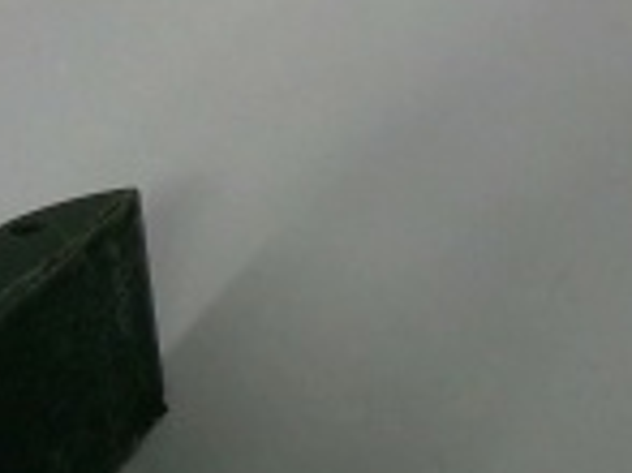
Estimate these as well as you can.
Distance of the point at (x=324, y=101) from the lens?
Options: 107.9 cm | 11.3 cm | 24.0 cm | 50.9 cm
11.3 cm
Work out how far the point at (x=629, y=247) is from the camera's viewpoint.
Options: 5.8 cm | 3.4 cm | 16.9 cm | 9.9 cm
9.9 cm
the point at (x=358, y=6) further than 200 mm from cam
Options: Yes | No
No
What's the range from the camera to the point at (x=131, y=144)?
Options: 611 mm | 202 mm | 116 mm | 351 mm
116 mm
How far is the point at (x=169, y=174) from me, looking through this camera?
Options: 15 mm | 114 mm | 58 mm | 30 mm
114 mm
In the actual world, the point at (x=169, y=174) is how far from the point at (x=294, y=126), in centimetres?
1.5 cm
